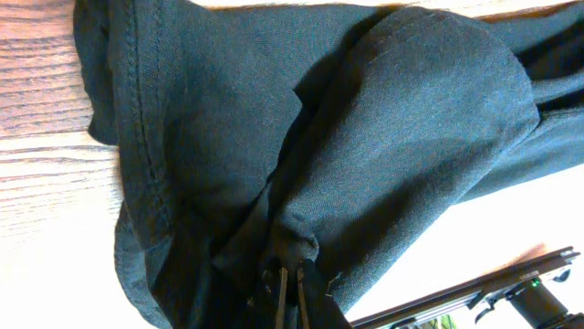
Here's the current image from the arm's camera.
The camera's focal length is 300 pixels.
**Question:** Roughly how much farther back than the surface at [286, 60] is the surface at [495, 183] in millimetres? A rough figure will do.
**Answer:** About 129 mm.

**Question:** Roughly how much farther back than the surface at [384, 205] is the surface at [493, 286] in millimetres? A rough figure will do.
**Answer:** About 329 mm.

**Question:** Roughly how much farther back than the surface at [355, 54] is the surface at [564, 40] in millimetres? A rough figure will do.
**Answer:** About 52 mm.

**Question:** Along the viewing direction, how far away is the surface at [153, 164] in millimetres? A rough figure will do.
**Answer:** That's 121 mm.

